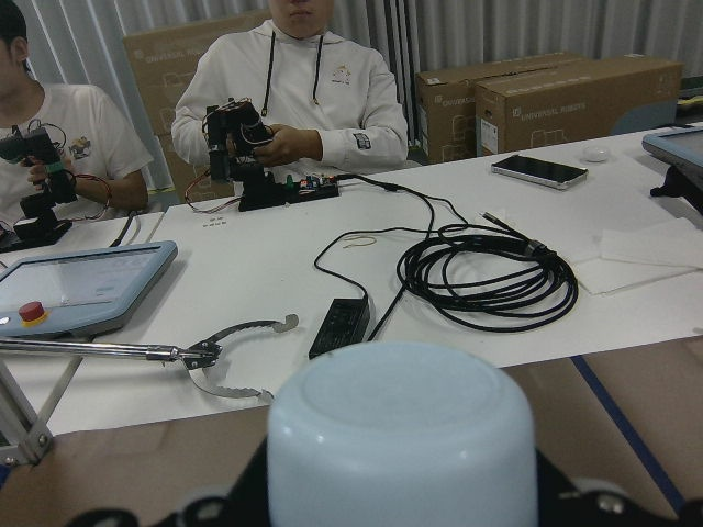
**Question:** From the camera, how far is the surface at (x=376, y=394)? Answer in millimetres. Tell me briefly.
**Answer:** The distance from the camera to the surface at (x=376, y=394) is 111 millimetres.

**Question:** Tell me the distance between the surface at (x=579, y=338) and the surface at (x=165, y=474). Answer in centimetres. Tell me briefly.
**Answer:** The distance separating the surface at (x=579, y=338) and the surface at (x=165, y=474) is roughly 43.8 centimetres.

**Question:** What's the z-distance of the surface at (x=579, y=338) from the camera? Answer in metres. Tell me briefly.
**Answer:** The depth of the surface at (x=579, y=338) is 0.565 metres.

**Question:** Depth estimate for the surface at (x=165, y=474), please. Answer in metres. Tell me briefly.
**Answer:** The z-distance from the camera to the surface at (x=165, y=474) is 0.390 metres.

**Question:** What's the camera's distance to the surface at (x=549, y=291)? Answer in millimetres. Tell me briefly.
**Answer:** From where the picture was taken, the surface at (x=549, y=291) is about 629 millimetres away.

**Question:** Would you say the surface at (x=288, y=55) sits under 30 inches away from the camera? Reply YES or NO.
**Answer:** NO

